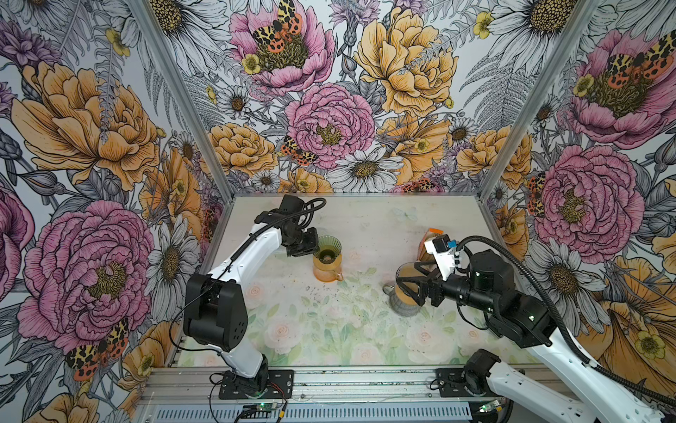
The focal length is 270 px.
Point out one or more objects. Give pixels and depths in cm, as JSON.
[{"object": "orange glass carafe", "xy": [326, 276], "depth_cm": 96.0}, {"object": "aluminium rail frame", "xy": [404, 394], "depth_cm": 74.1}, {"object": "green circuit board", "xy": [484, 408], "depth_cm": 72.2}]
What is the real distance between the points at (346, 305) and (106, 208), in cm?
70.6
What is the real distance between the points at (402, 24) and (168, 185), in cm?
87.8
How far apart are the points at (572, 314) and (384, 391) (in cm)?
60.2
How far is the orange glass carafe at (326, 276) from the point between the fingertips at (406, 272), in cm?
37.5
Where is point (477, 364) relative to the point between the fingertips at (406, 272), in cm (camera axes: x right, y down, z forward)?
17.7, 22.9, 0.1
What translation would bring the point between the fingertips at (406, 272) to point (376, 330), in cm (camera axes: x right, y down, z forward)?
-5.4, 22.1, 18.7
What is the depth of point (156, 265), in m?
0.805
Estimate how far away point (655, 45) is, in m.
0.589
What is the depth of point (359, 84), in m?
0.917
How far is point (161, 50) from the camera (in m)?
0.799
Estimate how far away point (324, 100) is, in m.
0.953
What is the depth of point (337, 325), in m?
0.863
